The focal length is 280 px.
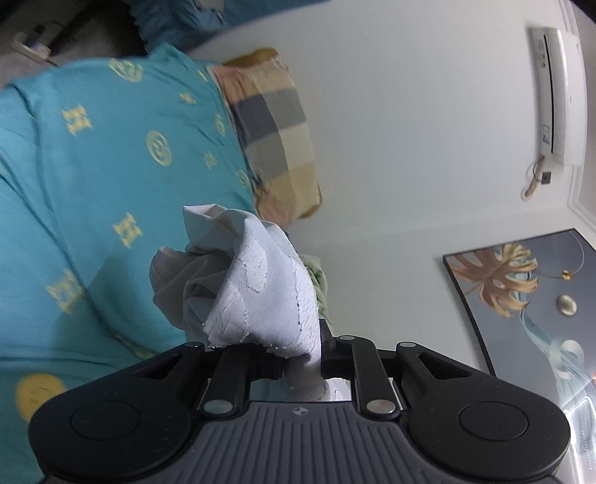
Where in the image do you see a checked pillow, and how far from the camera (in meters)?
(276, 130), 0.987 meters

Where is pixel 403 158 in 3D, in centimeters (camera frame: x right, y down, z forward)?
(52.7, -52.9, 128.8)

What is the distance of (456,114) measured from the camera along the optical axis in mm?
1110

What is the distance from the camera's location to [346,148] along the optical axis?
4.202 feet

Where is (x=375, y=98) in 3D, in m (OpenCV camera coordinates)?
(0.350, -0.768, 1.116)

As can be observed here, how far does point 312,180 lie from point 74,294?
109.5 cm

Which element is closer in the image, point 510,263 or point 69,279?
point 69,279

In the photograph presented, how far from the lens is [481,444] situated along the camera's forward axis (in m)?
0.041

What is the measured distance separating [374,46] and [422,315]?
1.221m

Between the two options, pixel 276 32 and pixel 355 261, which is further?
pixel 355 261

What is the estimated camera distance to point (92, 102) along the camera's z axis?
308 millimetres

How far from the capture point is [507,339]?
0.823m

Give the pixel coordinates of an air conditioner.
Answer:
(559, 93)

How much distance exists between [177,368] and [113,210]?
0.401m

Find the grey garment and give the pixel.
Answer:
(257,283)

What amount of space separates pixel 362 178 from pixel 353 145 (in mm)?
188

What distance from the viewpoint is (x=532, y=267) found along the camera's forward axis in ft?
3.382

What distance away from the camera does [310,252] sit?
165.3cm

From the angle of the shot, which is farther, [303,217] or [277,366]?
[303,217]

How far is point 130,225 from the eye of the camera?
39.9 centimetres
